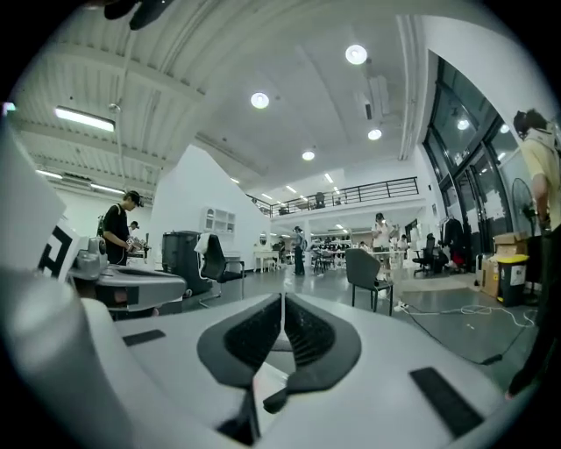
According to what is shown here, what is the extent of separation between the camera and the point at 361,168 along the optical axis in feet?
18.33

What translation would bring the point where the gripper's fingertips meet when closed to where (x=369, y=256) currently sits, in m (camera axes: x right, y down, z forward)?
(0.831, 0.207, 1.012)

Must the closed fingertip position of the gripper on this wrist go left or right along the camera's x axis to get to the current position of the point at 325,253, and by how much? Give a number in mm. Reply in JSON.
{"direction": "right", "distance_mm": 1856}

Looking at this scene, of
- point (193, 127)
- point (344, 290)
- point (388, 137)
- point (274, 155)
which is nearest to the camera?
point (193, 127)

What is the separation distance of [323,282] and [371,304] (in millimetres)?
1689

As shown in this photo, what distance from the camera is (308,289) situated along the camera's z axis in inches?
100.52

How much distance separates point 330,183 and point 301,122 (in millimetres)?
4755

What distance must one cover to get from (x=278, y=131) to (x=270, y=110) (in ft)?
3.45

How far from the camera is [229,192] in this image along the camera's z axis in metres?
4.01

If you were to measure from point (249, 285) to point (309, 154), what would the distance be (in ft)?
17.81

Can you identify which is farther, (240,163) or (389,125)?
(240,163)

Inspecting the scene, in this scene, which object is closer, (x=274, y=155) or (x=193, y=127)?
(x=193, y=127)

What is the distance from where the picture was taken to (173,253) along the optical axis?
5.674 ft

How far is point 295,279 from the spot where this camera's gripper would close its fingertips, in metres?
3.71

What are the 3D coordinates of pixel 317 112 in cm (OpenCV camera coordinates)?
(134.7, -451.4, 405.7)

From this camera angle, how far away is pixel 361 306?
1533mm

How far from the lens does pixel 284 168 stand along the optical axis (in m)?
7.70

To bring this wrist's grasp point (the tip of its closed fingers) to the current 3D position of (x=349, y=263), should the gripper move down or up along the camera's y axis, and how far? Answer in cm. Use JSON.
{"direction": "down", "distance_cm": 33.2}

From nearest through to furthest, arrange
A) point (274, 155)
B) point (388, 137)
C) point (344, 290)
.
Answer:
1. point (344, 290)
2. point (388, 137)
3. point (274, 155)

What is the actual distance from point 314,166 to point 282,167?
1907mm

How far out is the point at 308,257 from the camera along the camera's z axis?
249.17 inches

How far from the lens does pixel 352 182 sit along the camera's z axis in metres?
5.79

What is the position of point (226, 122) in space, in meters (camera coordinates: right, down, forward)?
(-2.446, -4.648, 4.571)

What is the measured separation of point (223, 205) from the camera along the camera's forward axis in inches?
147.42

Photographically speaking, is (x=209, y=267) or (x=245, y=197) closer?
(x=209, y=267)

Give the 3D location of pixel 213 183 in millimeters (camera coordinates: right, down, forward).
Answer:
(-2039, -1337, 3513)

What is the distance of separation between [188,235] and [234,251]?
6.249 ft
